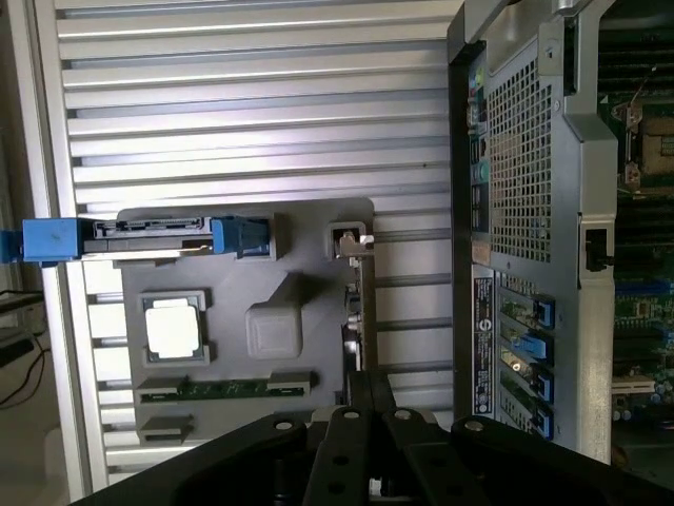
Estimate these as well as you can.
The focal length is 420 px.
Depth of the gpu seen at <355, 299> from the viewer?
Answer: 29 cm
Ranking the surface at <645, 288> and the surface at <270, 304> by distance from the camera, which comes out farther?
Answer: the surface at <645, 288>
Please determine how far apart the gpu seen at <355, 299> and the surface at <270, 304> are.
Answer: 8 cm
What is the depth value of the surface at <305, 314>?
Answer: 36 cm
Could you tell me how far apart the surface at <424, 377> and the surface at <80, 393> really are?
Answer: 32 cm
